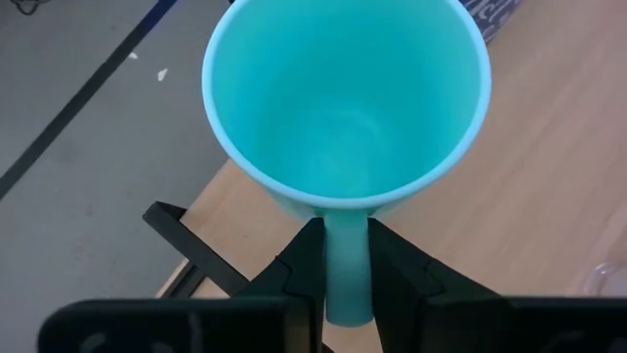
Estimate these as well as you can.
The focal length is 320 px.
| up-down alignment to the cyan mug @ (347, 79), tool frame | 4.9 centimeters up |
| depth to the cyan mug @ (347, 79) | 14.4 centimeters |
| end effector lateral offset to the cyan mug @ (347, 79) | 0.4 centimeters right |
